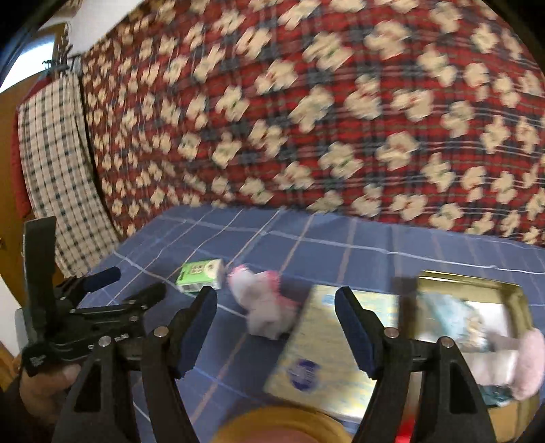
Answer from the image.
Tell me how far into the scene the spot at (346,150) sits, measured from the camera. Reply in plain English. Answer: Approximately 341 mm.
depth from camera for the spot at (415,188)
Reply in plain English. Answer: It's 334 mm away.
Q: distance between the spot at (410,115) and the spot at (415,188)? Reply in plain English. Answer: approx 144 mm
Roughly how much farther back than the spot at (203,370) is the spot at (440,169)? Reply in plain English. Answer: 99 mm more distance.
